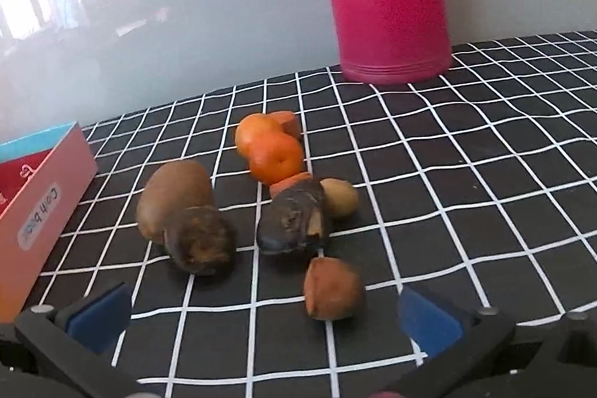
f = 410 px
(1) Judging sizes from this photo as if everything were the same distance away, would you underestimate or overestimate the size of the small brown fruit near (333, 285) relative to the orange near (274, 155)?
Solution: Overestimate.
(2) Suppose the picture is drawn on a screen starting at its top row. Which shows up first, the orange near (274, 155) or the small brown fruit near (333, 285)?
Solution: The orange.
